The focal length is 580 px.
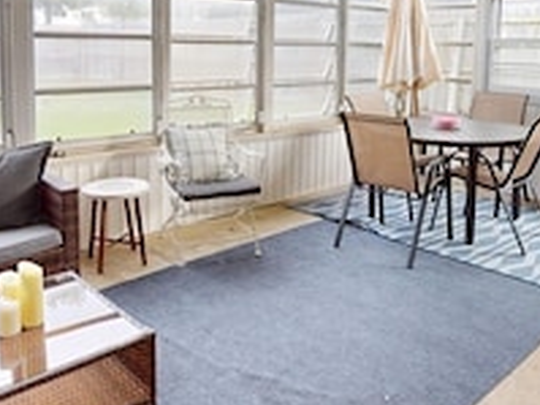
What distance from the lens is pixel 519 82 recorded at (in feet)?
16.7

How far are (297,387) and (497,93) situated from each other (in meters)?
3.58

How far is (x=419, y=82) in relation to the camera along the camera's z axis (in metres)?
4.89

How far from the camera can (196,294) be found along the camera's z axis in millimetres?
3267

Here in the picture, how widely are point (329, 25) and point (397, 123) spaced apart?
1945 millimetres

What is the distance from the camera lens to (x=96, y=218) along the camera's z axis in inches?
146

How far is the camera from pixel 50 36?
3.43 metres

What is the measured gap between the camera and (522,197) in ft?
15.4

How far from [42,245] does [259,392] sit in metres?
1.27

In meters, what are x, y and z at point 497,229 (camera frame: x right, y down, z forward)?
(1.68, 0.14, 4.44)

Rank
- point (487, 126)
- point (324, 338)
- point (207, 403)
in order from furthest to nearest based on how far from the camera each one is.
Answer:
point (487, 126), point (324, 338), point (207, 403)

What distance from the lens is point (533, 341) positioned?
2.89 meters

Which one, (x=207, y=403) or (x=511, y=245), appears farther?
(x=511, y=245)

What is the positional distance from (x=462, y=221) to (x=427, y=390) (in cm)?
243

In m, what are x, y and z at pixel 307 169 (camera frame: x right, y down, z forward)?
(0.33, -0.34, 5.18)

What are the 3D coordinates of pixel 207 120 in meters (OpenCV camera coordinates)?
(-0.48, -0.66, 4.38)

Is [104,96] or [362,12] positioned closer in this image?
[104,96]

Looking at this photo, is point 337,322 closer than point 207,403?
No

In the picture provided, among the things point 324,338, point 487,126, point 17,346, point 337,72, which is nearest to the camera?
point 17,346

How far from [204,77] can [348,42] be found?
5.41 feet

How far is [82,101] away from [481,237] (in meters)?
2.91

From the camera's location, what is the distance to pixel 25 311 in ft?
6.80

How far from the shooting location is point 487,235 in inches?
169
